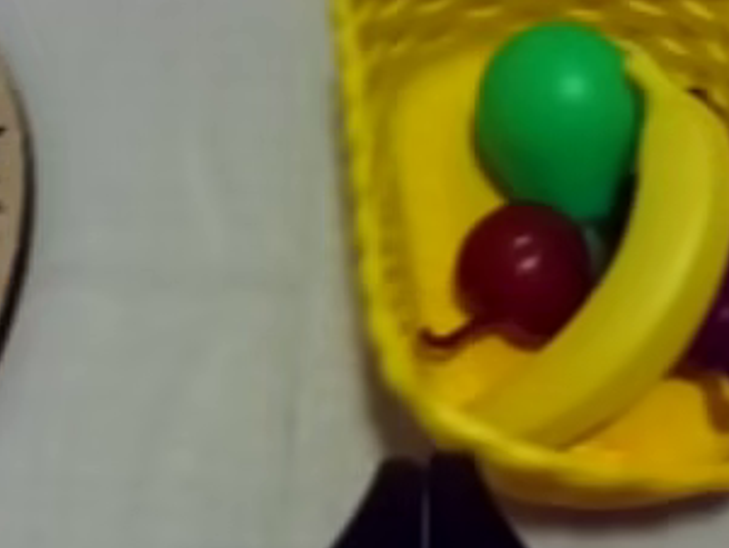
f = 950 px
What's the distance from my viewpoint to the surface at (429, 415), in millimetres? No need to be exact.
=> 213
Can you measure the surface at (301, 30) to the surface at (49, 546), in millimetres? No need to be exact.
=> 226
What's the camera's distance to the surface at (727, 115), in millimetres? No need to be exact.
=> 349
